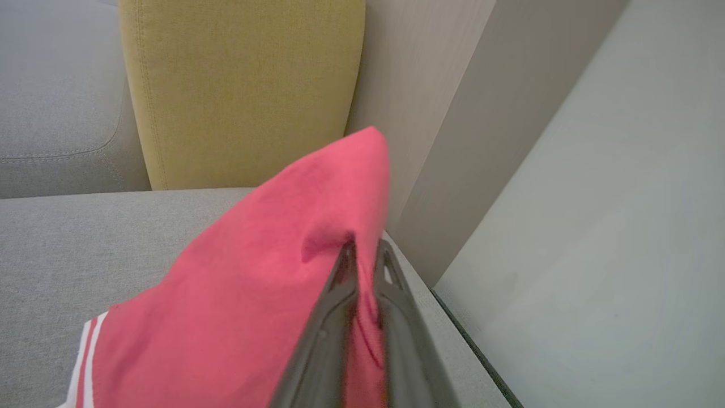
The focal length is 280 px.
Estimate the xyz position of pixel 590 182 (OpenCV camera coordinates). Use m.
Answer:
(0.307, -0.061, 0.369)

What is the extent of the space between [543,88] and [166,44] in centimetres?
44.8

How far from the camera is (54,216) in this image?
0.803 feet

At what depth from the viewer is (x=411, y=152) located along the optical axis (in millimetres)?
365

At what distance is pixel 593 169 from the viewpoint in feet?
1.194

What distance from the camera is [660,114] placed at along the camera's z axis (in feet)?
0.990

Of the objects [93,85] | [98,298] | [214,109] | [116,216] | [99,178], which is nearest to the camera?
[98,298]

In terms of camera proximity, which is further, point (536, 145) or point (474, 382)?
point (536, 145)

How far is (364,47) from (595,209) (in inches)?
15.75

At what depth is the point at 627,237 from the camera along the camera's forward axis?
1.129ft

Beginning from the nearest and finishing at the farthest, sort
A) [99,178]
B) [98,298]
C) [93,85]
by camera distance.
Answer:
[98,298]
[99,178]
[93,85]

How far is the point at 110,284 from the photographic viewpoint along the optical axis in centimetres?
20.9

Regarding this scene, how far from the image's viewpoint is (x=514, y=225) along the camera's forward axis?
465 millimetres

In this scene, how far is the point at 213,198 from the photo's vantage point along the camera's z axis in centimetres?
33.5

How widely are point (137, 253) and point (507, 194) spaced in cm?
50.0

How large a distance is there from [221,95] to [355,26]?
0.642 ft

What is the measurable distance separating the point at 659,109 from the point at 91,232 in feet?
1.979

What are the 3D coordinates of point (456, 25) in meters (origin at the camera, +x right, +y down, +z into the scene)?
(0.096, -0.208, 0.282)

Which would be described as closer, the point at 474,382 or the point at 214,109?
the point at 474,382

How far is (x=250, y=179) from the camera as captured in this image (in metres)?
0.437

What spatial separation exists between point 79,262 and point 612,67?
59.3cm

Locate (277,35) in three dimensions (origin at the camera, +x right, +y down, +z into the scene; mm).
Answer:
(-102, -228, 328)

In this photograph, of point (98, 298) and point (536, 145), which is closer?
point (98, 298)
